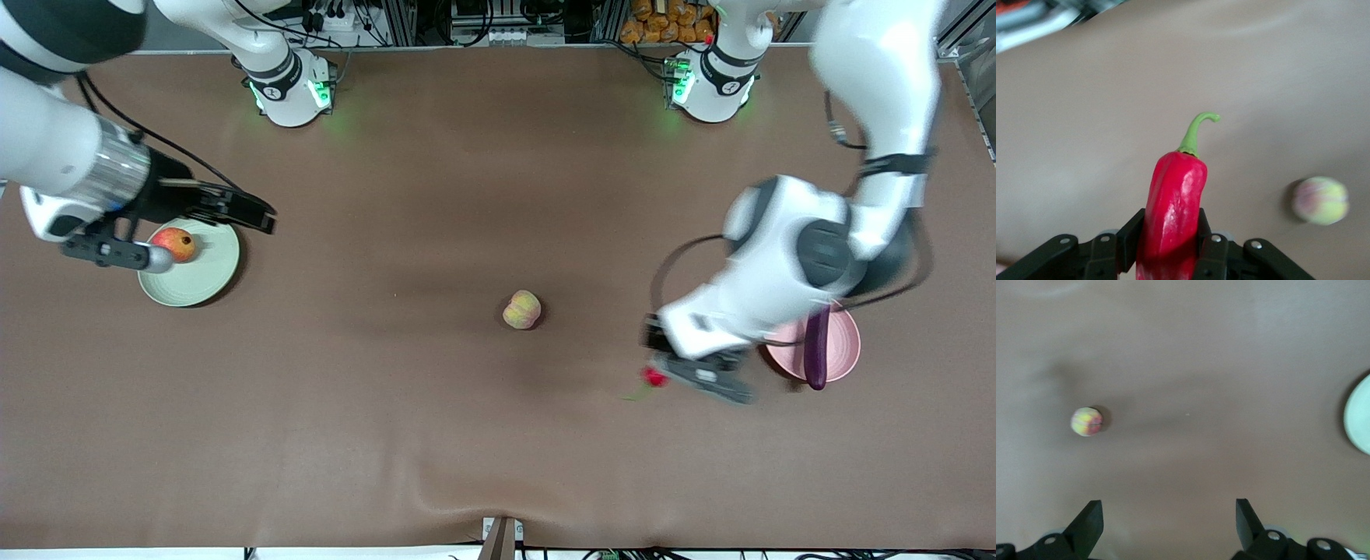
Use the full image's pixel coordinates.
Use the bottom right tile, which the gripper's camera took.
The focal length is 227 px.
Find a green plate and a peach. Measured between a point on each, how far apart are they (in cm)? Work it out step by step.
Green plate: pixel (1359, 425), depth ≈ 50.4 cm
Peach: pixel (1086, 421), depth ≈ 59.4 cm
Difference across the image ≈ 65.3 cm
Depth difference = 59.4 - 50.4 = 9.0 cm
Total distance = sqrt(difference across the image^2 + depth difference^2) = sqrt(65.3^2 + 9.0^2) = 65.9 cm
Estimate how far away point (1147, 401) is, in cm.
60.7
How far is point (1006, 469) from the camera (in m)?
0.804
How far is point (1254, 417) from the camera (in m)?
0.562
